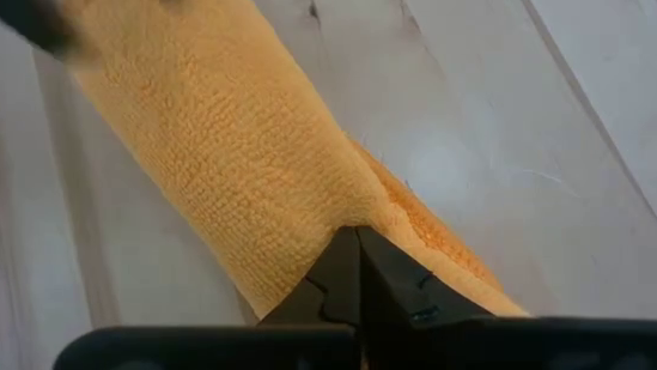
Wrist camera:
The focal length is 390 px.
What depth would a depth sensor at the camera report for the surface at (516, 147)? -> 127 mm
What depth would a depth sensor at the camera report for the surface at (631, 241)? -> 124 mm
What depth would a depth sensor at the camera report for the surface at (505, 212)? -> 124 mm
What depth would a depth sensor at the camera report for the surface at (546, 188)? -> 125 mm
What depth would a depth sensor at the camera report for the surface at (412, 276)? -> 76 mm
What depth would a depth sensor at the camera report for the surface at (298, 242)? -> 99 mm
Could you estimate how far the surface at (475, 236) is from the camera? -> 122 mm
